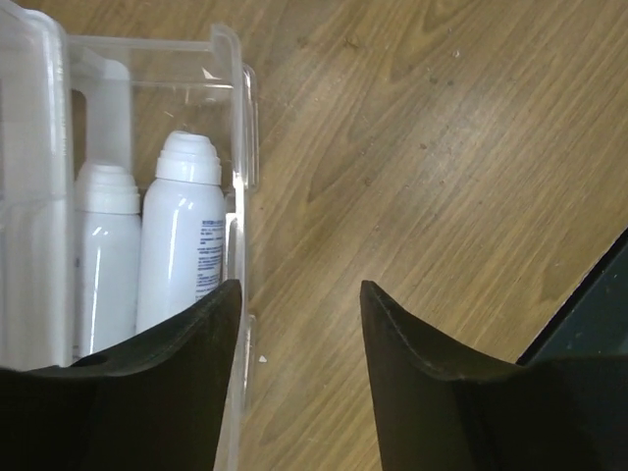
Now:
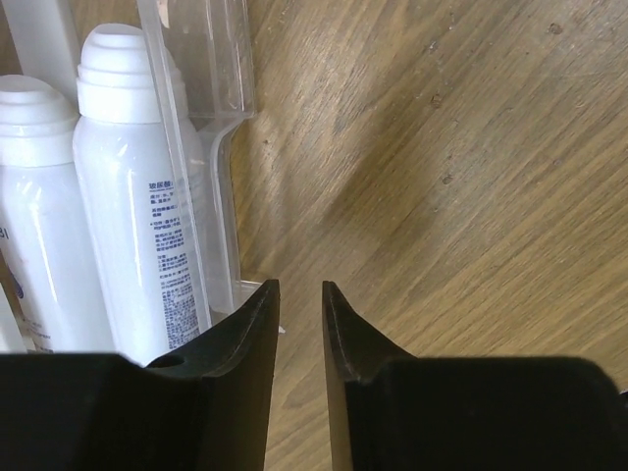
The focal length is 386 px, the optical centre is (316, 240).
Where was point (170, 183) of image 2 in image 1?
[213, 222]
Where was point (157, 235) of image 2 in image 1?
[200, 258]
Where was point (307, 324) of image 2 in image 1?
[285, 350]
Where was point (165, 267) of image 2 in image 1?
[200, 283]
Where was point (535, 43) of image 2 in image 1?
[415, 153]
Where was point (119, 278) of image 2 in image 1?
[162, 294]
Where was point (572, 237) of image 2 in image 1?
[454, 261]
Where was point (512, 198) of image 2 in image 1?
[417, 238]
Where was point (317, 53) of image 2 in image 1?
[298, 155]
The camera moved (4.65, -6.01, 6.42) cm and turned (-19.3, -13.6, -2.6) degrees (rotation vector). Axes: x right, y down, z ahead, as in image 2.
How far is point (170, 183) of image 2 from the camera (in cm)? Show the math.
Same point in image 1: (213, 222)
Lens distortion: small
Without the rotation = (213, 222) rotated by (19.3, 13.6, 2.6) degrees = (308, 84)
Parallax in x = 308 - 170 = 138 px
Pixels from centre = 308 - 316 = -8 px
Depth = (focal length * move right - pixels from centre * move ahead) / parallax = (386 * 4.65 - (-8) * 6.42) / 138 = (1794.9 - (-51.36)) / 138 = 1846.26 / 138 = 13.4 cm
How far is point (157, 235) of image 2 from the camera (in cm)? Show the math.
Same point in image 1: (200, 258)
Lens distortion: small
Without the rotation = (200, 258) rotated by (19.3, 13.6, 2.6) degrees = (295, 123)
Parallax in x = 295 - 157 = 138 px
Pixels from centre = 295 - 316 = -21 px
Depth = (focal length * move right - pixels from centre * move ahead) / parallax = (386 * 4.65 - (-21) * 6.42) / 138 = (1794.9 - (-134.82)) / 138 = 1929.72 / 138 = 14.0 cm
